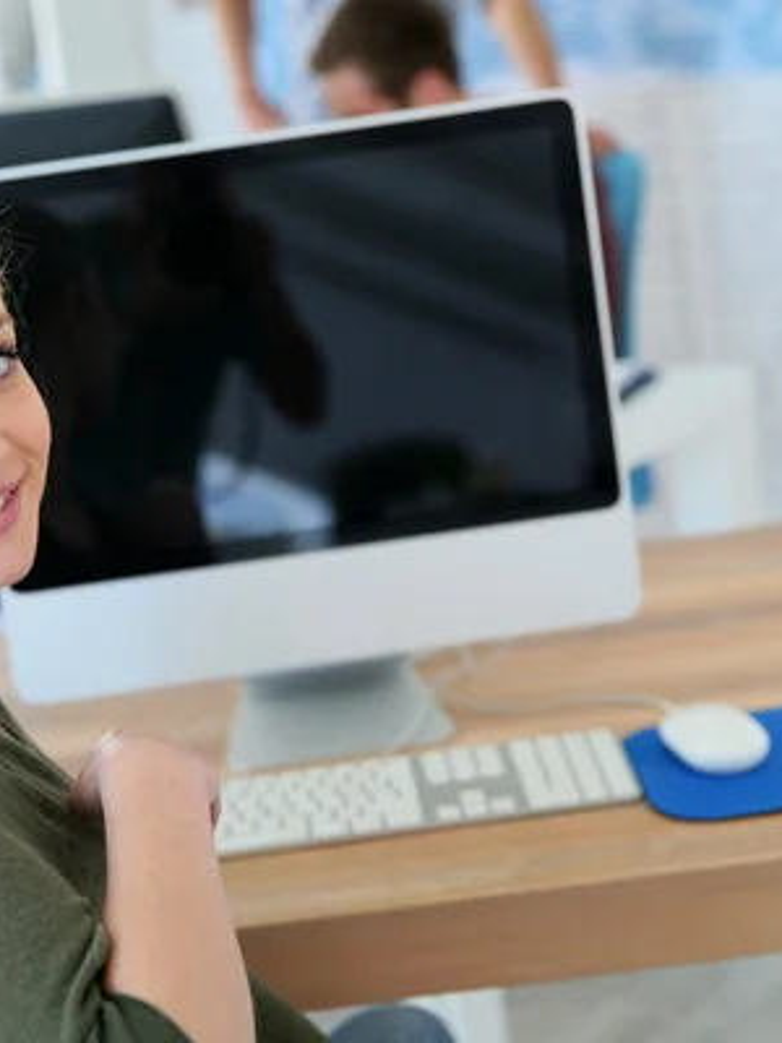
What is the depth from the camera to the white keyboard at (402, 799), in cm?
135.8
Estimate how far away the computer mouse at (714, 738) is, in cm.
134.7
